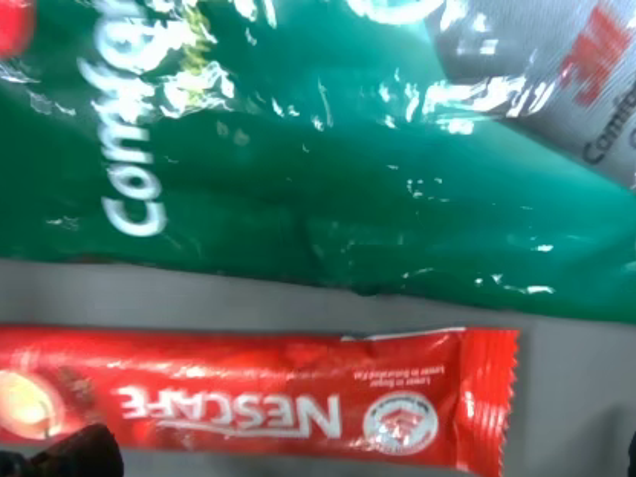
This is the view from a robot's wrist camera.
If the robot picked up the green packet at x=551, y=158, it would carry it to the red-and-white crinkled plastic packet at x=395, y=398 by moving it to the left in the frame.
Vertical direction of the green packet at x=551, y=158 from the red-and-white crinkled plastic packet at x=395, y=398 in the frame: up
